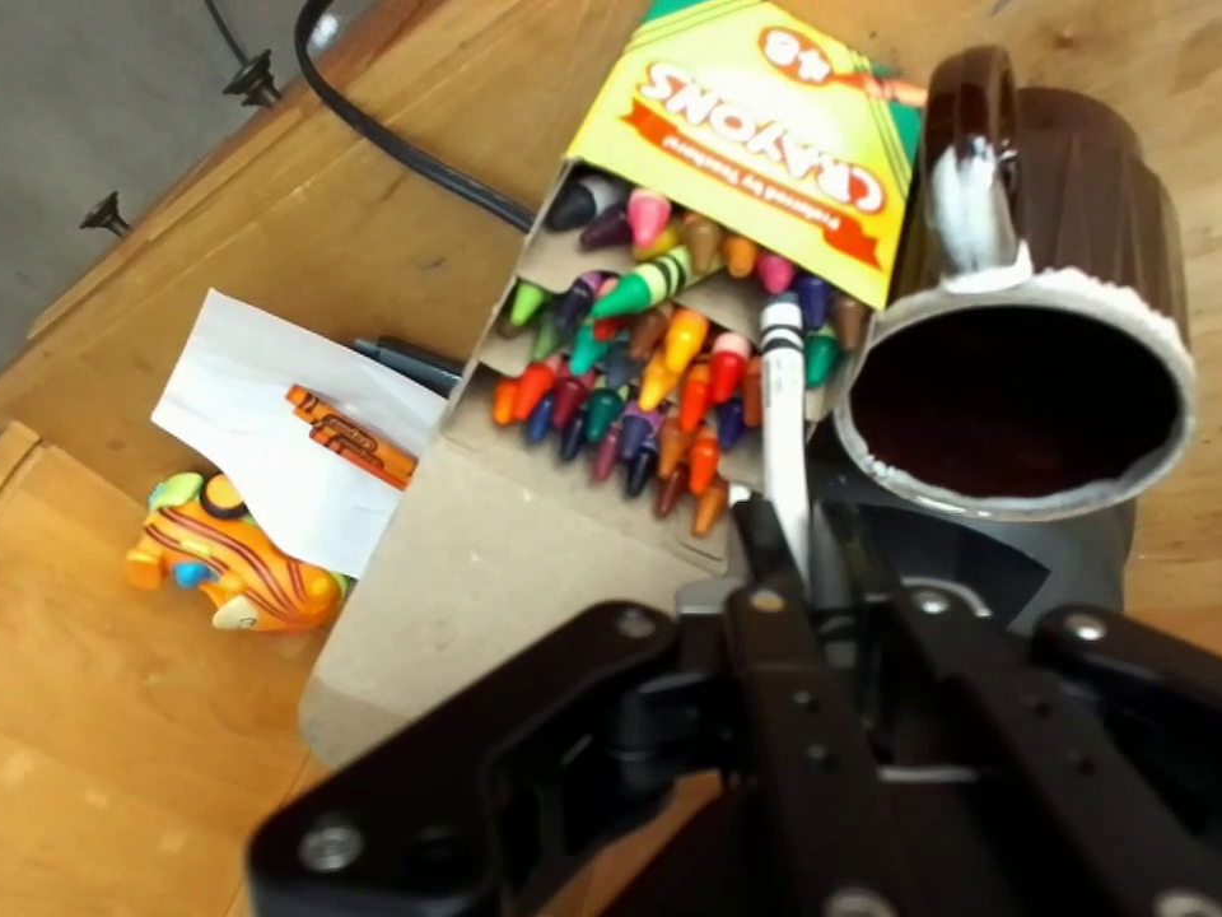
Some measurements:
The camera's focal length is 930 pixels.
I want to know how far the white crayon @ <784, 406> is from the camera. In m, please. Around 0.188 m.
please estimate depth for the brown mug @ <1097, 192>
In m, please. Its depth is about 0.197 m.
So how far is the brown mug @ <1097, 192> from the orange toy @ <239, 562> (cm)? About 47.1 cm apart.
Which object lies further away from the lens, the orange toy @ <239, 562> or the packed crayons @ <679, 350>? Farther: the orange toy
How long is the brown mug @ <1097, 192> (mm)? Around 102 mm long.
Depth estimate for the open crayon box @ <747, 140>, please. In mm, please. Looks like 206 mm.
